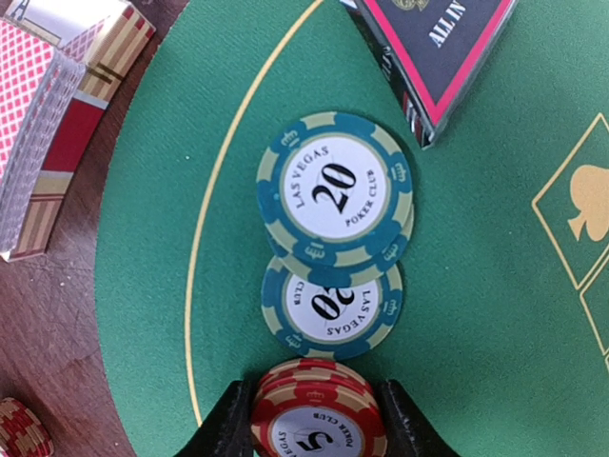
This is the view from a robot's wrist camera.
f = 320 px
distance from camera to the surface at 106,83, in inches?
3.1 inches
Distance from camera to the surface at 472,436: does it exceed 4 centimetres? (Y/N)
Y
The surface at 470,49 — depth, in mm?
74 millimetres
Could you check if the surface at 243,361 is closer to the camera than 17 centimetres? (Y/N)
Y
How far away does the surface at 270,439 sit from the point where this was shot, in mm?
76 millimetres
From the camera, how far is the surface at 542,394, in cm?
9.4 centimetres
